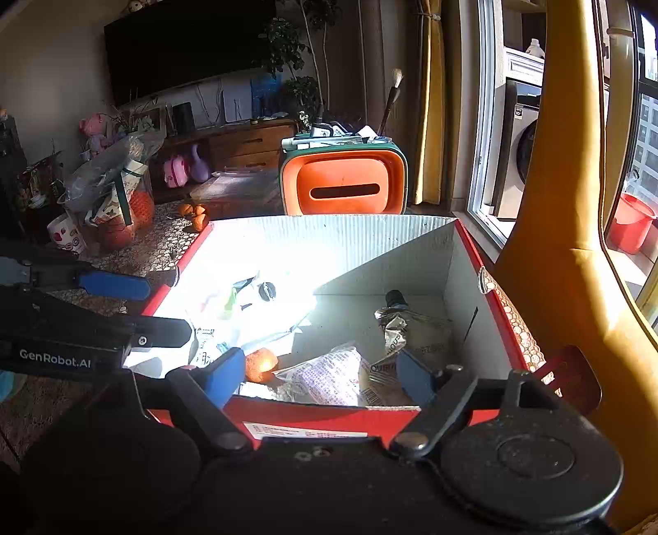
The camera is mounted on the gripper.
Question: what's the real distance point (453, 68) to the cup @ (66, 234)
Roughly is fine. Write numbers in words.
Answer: One hundred sixty-four centimetres

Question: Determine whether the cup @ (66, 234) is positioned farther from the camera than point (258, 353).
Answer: Yes

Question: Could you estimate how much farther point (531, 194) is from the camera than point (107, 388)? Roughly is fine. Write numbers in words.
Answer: Thirty-eight centimetres

